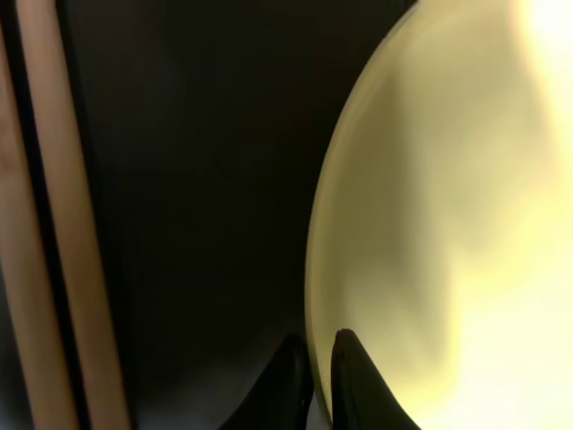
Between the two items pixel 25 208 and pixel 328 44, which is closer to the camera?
pixel 25 208

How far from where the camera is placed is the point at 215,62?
0.331 ft

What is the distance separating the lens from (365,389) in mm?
63

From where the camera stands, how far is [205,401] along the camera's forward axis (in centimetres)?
10.5

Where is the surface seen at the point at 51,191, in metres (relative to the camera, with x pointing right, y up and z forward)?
(-0.051, 0.005, 0.089)

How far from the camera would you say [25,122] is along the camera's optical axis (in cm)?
8.6

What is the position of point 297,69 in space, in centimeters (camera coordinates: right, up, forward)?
(0.3, 4.1, 10.9)

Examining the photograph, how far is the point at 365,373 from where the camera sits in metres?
0.069

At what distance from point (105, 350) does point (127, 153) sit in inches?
1.85

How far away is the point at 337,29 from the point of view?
0.112 m

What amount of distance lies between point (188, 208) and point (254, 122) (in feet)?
0.095

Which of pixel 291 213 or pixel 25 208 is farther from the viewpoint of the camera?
pixel 291 213

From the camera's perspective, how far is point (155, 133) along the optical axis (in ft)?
0.317

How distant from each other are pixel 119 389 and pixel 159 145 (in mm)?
60

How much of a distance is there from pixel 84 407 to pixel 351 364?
6.5cm

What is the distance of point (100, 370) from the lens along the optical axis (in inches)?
3.71
